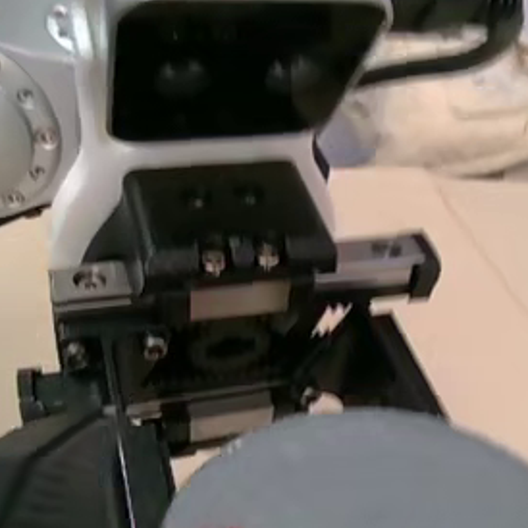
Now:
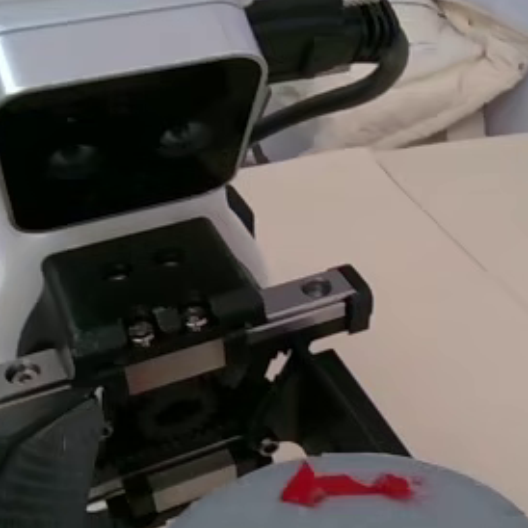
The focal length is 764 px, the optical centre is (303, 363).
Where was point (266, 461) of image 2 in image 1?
[303, 410]
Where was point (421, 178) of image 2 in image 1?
[474, 209]
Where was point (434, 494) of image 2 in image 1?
moved
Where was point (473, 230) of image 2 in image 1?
[516, 267]
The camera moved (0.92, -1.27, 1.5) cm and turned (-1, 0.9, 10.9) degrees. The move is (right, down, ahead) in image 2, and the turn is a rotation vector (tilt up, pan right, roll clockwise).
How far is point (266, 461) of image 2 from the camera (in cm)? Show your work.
In image 1: (303, 410)
Lens distortion: small
Corrected for the turn = (303, 410) rotated by (1, -0.9, -10.9) degrees = (299, 397)
Parallax in y = 397 - 461 = -64 px
Pixels from centre = 397 - 363 = 34 px
Depth = (focal length · move down - pixels from centre · move ahead) / parallax = (764 · (-1.27) - 34 · 1.5) / (-64) = (-970.28 - 51) / (-64) = -1021.28 / (-64) = 16.0 cm
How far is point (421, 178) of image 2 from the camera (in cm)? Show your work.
In image 1: (474, 209)
Lens distortion: small
Corrected for the turn = (474, 209) rotated by (1, -0.9, -10.9) degrees = (429, 167)
Parallax in y = 167 - 178 = -11 px
Pixels from centre = 167 - 363 = -196 px
Depth = (focal length · move down - pixels from centre · move ahead) / parallax = (764 · (-1.27) - (-196) · 1.5) / (-11) = (-970.28 - (-294)) / (-11) = -676.28 / (-11) = 61.5 cm
